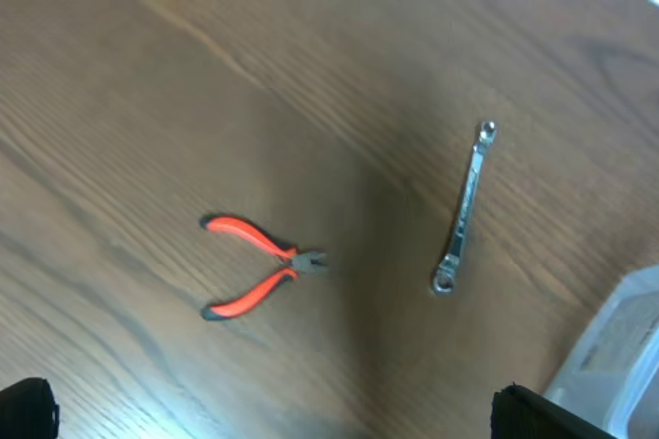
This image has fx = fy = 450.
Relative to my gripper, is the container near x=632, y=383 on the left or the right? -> Right
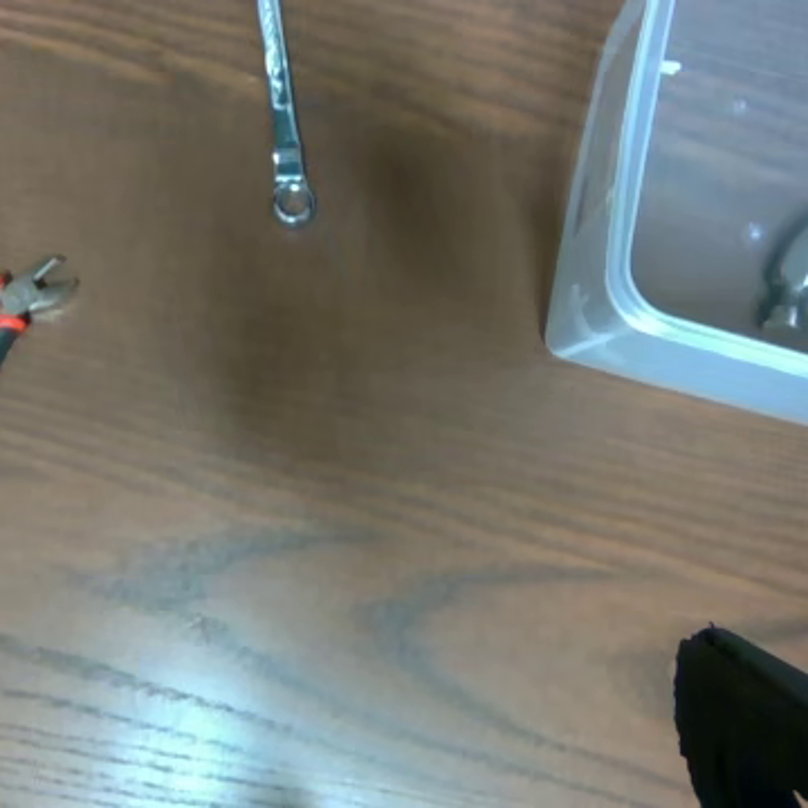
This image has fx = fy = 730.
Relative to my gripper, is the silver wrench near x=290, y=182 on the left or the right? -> Left
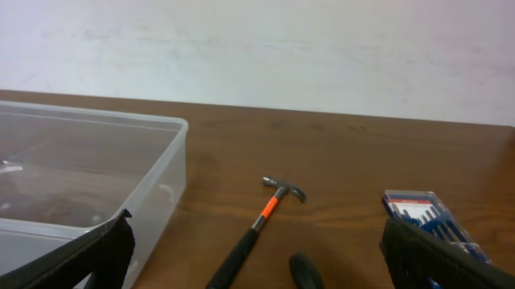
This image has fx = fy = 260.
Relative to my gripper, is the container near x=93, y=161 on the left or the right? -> Left
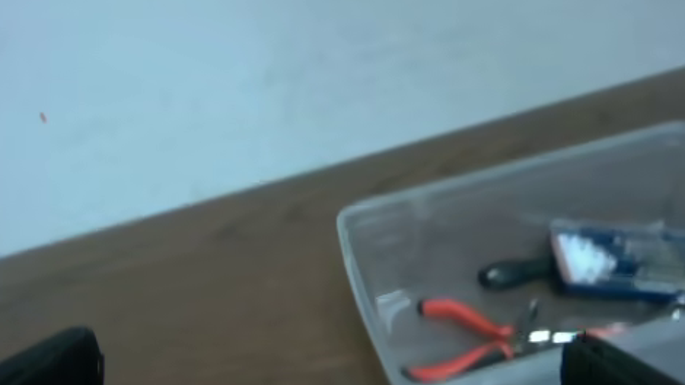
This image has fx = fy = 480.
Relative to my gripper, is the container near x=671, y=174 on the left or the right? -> Right
